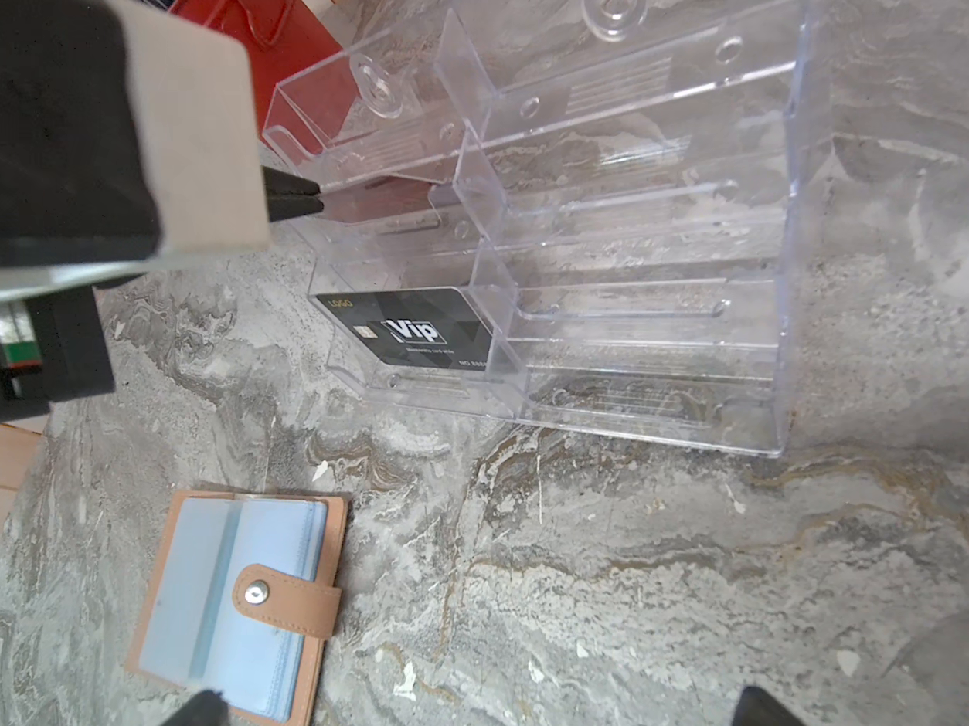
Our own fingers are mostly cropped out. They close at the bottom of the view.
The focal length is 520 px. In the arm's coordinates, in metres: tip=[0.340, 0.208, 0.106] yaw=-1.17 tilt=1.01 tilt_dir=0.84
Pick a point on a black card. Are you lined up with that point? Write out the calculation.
Black card: pixel (417, 326)
Going straight down, the gripper lands at: (649, 697)
Offset right in the image: about -0.067 m
Offset up in the image: about 0.129 m
Image right, in the arm's axes = (cos(yaw), sin(yaw)) = (cos(-1.17), sin(-1.17)) = (0.390, -0.921)
Image up, in the arm's axes = (-sin(yaw), cos(yaw)) = (0.921, 0.390)
Move = offset right * image right + offset up * image up = -0.067 * (0.390, -0.921) + 0.129 * (0.921, 0.390) = (0.093, 0.112) m
New position = tip + move = (0.340, 0.208) + (0.093, 0.112) = (0.433, 0.320) m
Length of the move = sqrt(0.093^2 + 0.112^2) = 0.146 m
Lined up (within 0.02 m)? 0.146 >= 0.02, so no
